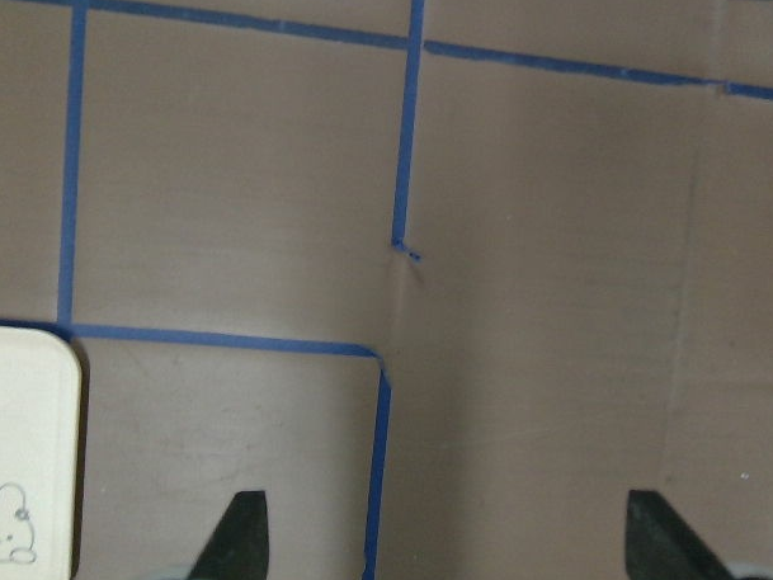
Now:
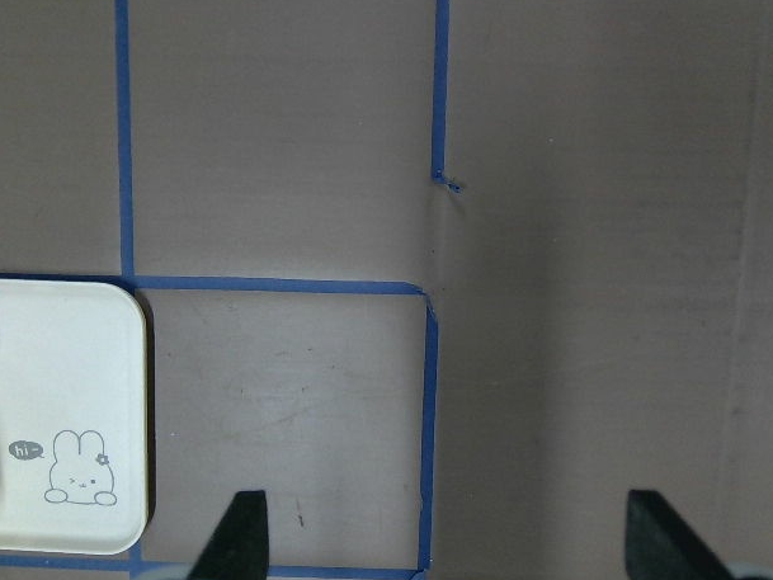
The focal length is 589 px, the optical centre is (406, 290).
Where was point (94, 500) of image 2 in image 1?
[10, 558]
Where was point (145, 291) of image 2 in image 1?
[82, 340]
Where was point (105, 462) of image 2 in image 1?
[26, 518]
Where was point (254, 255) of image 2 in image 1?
[204, 309]
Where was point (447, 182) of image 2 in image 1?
[407, 250]
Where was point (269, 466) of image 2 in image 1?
[206, 525]
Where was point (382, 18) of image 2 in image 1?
[353, 80]
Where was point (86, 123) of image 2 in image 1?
[30, 159]
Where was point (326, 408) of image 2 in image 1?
[270, 467]
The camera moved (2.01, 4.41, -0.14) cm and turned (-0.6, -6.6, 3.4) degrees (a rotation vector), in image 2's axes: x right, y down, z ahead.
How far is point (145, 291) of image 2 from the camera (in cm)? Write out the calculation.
Same point in image 1: (82, 340)
Lens distortion: small
Without the rotation = (82, 340) rotated by (0.6, 6.6, -3.4) degrees = (169, 347)
Parallax in y = 347 - 291 = 56 px
Pixels from centre = 347 - 290 = 57 px
Depth = (focal length · move down - pixels from centre · move ahead) / parallax = (589 · 4.41 - 57 · (-0.14)) / 56 = (2597.49 - (-7.98)) / 56 = 2605.47 / 56 = 46.5 cm
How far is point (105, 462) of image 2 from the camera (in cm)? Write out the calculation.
Same point in image 1: (26, 518)
Lens distortion: small
Without the rotation = (26, 518) rotated by (0.6, 6.6, -3.4) degrees = (130, 516)
Parallax in y = 516 - 462 = 54 px
Pixels from centre = 516 - 290 = 226 px
Depth = (focal length · move down - pixels from centre · move ahead) / parallax = (589 · 4.41 - 226 · (-0.14)) / 54 = (2597.49 - (-31.64)) / 54 = 2629.13 / 54 = 48.7 cm
